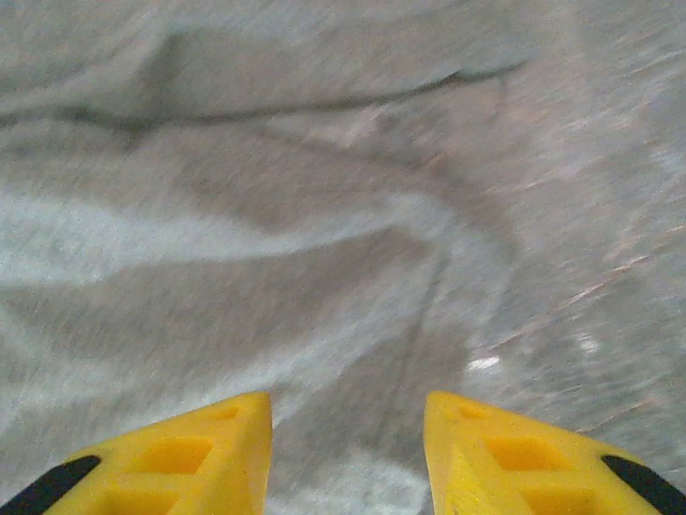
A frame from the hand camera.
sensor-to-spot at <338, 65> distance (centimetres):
13.5
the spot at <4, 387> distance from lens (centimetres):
17.2
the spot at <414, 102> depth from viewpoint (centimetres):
13.5
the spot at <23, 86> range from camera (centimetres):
15.0
